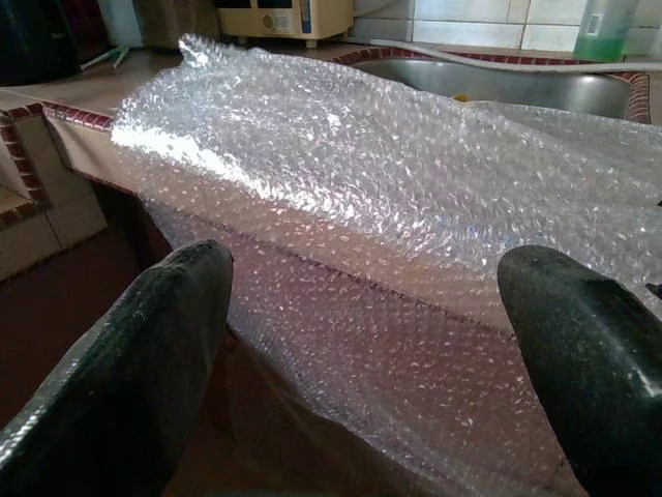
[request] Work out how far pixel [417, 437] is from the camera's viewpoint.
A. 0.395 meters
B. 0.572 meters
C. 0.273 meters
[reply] A
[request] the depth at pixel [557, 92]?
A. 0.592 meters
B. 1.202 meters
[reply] A
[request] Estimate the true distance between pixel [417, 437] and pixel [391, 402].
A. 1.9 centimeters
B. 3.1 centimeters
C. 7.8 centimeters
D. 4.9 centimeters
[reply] D
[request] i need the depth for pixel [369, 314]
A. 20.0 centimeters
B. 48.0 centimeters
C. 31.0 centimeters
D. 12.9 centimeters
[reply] C
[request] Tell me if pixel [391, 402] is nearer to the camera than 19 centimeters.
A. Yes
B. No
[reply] B
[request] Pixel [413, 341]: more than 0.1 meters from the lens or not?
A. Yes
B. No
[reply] A
